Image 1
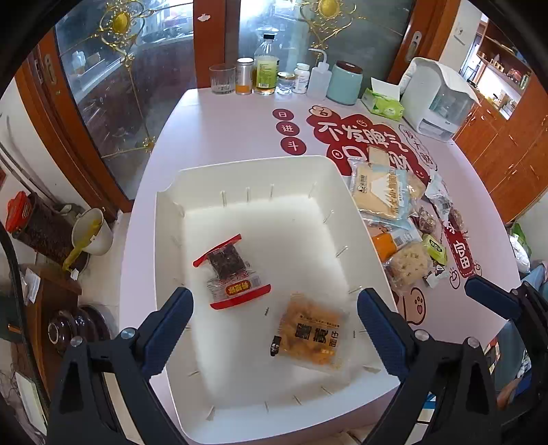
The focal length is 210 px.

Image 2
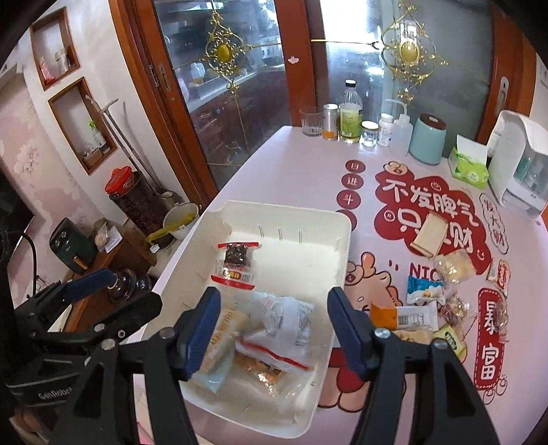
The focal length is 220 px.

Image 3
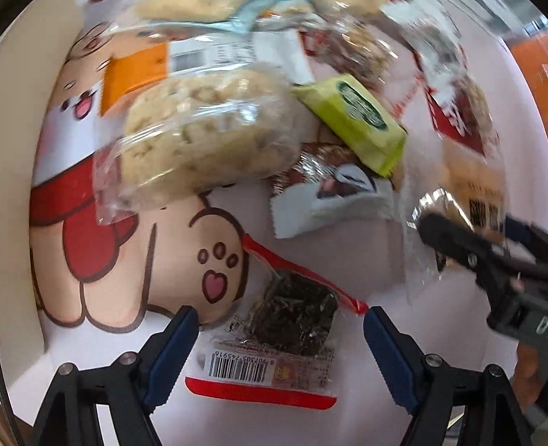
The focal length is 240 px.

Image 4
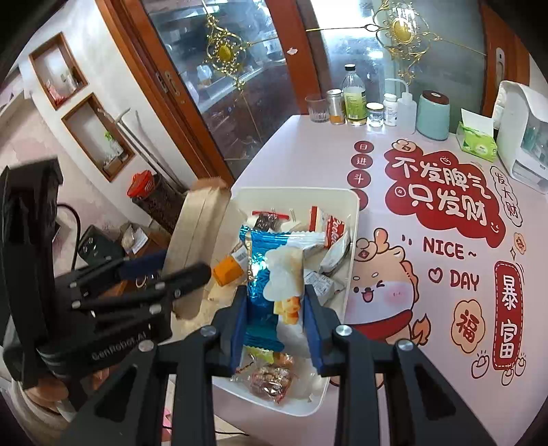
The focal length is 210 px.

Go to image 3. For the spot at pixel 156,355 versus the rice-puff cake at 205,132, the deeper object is the rice-puff cake at 205,132.
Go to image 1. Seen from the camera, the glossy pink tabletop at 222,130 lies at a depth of 42.6 cm.
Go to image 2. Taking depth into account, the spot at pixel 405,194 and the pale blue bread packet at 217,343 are 49.2 cm apart.
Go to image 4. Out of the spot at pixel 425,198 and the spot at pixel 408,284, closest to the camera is the spot at pixel 408,284.
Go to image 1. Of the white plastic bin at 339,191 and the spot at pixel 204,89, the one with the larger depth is the spot at pixel 204,89.
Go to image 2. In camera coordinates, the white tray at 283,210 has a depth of 34.9 cm.
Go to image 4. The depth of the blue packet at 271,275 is 10.3 cm.
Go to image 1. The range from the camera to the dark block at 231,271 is 26.5 cm.
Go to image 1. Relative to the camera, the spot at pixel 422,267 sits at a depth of 28.1 cm.
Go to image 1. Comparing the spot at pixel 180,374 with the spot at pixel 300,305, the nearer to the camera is the spot at pixel 180,374.
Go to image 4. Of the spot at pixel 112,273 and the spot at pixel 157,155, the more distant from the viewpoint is the spot at pixel 157,155.
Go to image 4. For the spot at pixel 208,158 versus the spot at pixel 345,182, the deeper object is the spot at pixel 208,158.
